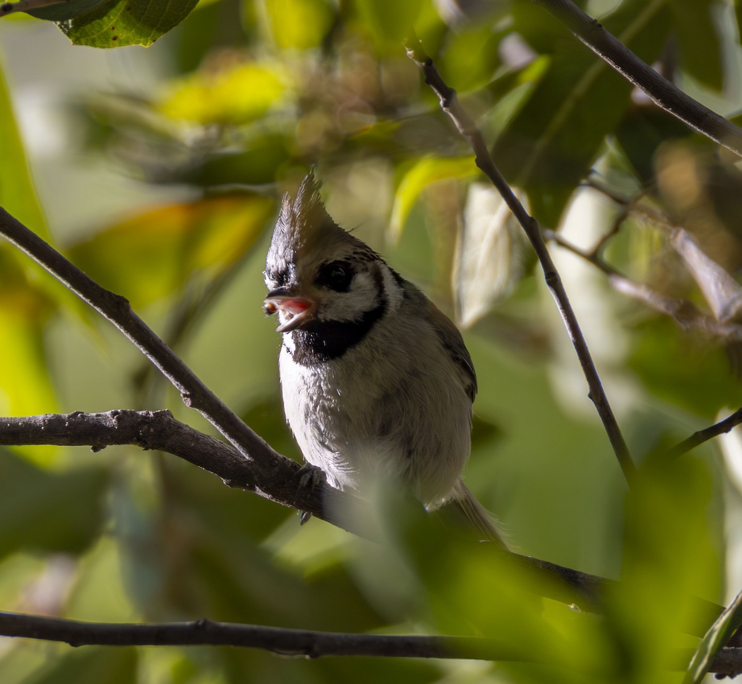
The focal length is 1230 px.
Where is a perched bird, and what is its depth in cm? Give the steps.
Pixel: (368, 363)
Edge pixels: (285, 197), (501, 545)
Apparent size = √((501 - 285)² + (545 - 197)²) = 410 px
Real size ≈ 10.5 cm
Depth = focal length × real size / apparent size = 1230 × 10.5 / 410 = 31.5 cm
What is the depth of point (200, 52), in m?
0.341
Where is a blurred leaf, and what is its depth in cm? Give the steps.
Pixel: (171, 244)
Edge pixels: (85, 271), (272, 210)
Apparent size = √((272 - 85)² + (271 - 210)²) = 197 px
Real size ≈ 5.3 cm
Depth = focal length × real size / apparent size = 1230 × 5.3 / 197 = 33.1 cm
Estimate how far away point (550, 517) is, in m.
0.376
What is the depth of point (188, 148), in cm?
33.9
